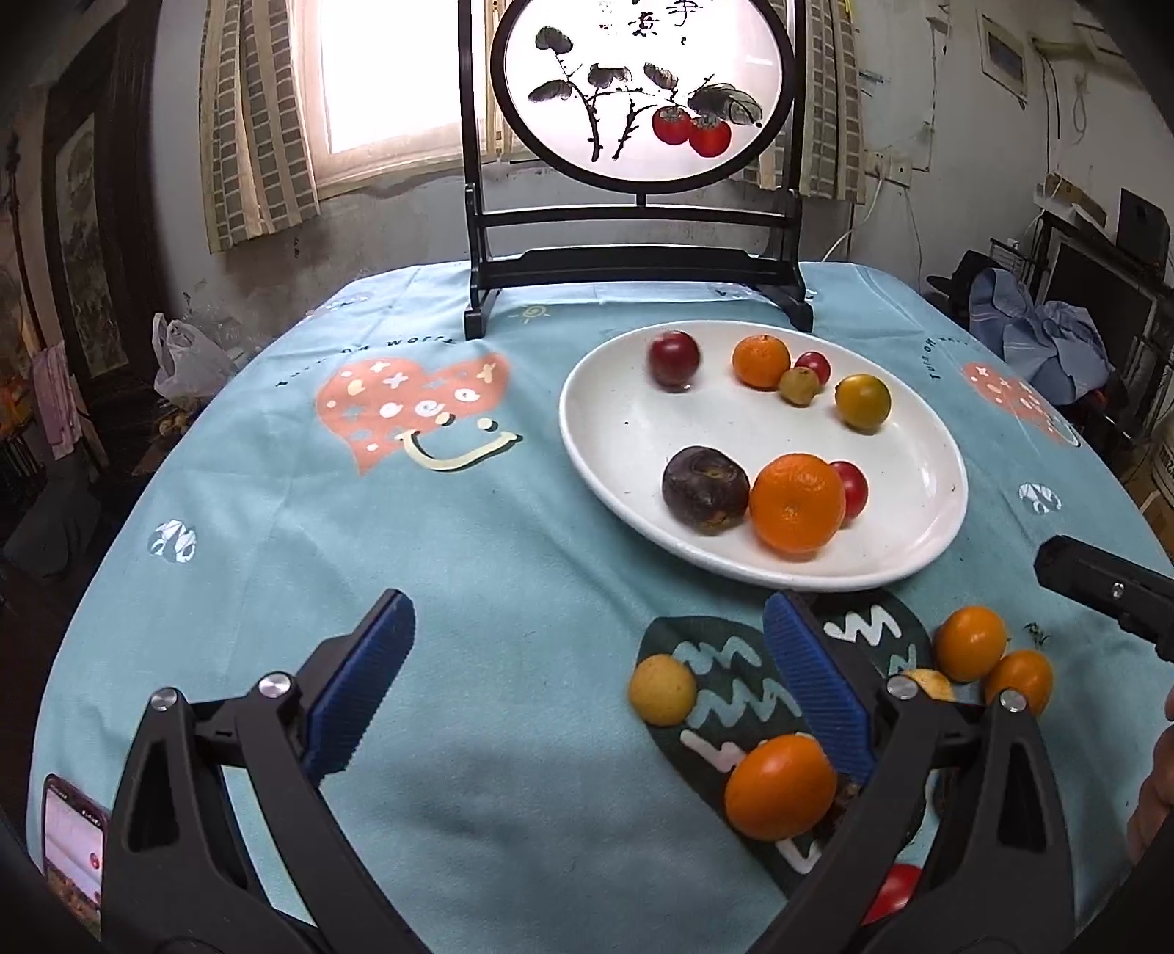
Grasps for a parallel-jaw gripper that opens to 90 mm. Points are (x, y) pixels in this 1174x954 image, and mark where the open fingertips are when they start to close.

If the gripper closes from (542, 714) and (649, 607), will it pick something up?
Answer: No

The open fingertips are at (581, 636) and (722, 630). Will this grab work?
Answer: No

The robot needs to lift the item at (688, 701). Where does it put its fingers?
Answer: [[604, 673], [718, 715]]

